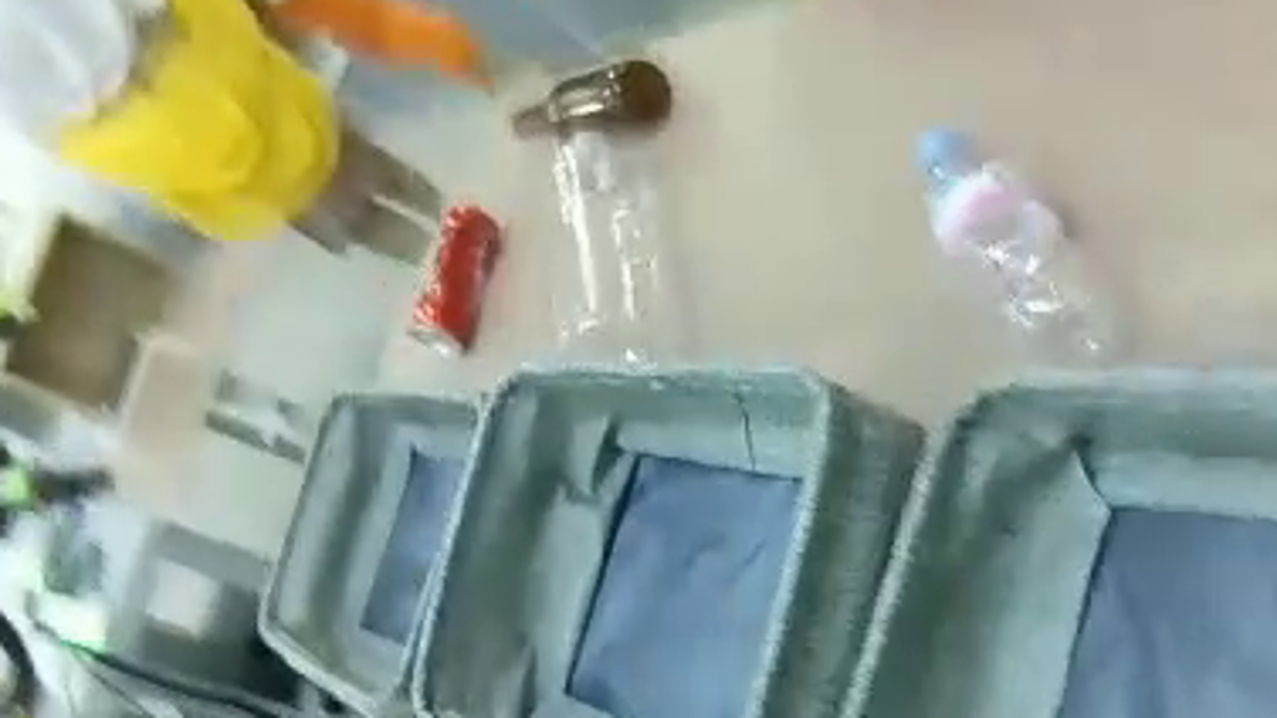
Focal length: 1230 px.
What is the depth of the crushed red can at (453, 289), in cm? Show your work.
Physical size ≈ 12.4 cm
Opposite edges: (435, 345), (480, 211)
Size in pixels = √((480 − 435)² + (345 − 211)²) = 141 px
Depth = focal length × physical size ÷ size in pixels = 1230 × 12.4 ÷ 141 = 108.2 cm
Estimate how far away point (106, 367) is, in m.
2.40
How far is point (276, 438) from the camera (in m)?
2.26
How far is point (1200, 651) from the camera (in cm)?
45.2
